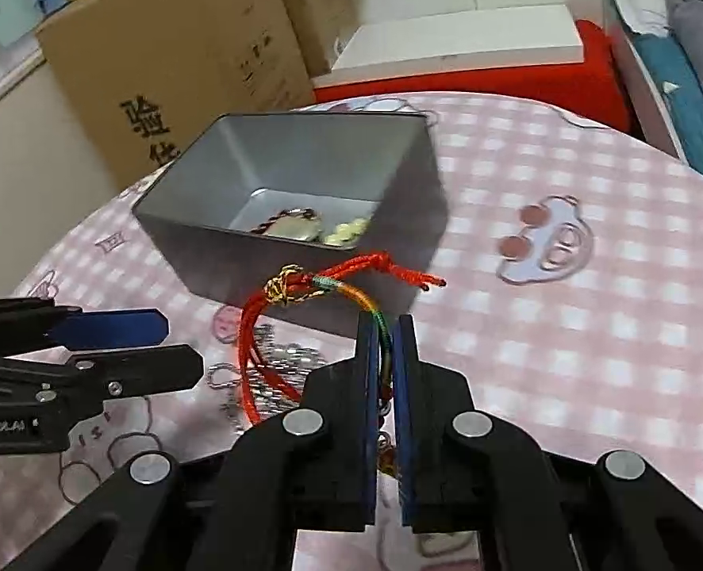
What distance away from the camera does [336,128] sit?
0.259 m

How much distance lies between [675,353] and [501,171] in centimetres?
15.3

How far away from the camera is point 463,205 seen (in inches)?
10.87

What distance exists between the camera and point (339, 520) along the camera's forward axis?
0.245 ft

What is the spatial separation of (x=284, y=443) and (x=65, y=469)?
0.225 metres

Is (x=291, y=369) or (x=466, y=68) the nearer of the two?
(x=291, y=369)

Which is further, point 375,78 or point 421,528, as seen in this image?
point 375,78

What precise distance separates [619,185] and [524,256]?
0.078 metres

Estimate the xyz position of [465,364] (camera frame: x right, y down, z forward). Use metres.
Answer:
(0.050, 0.036, 0.213)

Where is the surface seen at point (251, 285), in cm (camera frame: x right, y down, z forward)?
(-5.0, 0.0, 24.2)

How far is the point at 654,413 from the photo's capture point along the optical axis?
6.65 inches

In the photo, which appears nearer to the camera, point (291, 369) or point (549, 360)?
point (549, 360)

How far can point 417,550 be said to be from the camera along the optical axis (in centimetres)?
16.7

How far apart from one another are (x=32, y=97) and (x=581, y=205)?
1081mm

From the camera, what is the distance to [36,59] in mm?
840

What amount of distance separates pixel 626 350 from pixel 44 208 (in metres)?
1.113

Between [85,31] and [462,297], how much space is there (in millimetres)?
911

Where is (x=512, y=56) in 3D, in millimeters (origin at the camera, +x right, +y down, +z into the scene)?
(375, -527, 1012)

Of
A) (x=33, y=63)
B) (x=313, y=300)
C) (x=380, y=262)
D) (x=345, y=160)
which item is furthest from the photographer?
(x=33, y=63)

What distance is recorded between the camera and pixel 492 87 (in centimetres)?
104.6

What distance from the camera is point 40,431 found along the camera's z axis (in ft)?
0.413

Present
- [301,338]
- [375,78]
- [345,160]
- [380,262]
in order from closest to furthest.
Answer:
[380,262], [301,338], [345,160], [375,78]

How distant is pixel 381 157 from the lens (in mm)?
263
